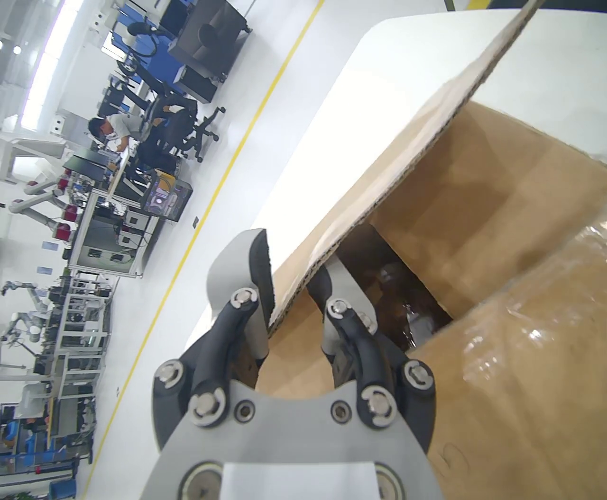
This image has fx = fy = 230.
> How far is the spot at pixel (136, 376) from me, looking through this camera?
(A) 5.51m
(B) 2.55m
B
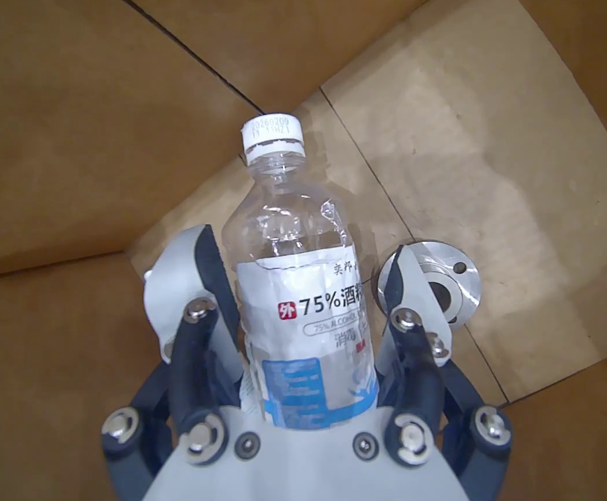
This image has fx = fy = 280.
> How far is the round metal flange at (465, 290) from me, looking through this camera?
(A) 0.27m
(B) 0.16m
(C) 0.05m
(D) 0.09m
B
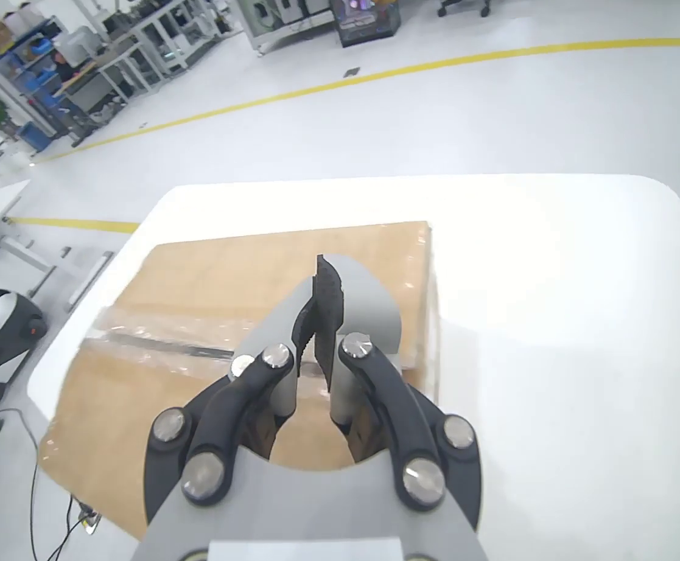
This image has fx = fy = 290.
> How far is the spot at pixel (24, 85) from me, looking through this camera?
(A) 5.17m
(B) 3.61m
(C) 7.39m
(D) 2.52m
B
